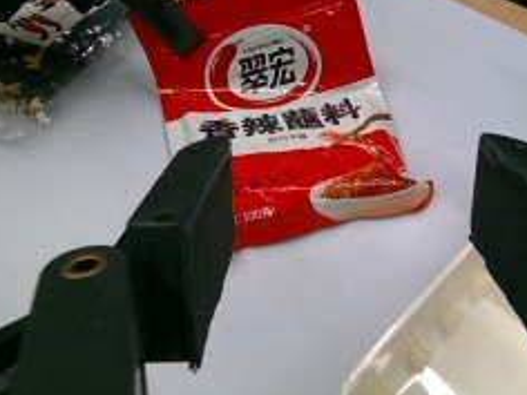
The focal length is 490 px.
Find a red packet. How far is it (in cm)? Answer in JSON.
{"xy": [275, 85], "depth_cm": 36.7}
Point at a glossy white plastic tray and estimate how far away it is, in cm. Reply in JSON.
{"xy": [456, 353], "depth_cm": 22.9}
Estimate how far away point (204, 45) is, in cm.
35.3
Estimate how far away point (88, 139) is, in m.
0.334
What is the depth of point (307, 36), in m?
0.363
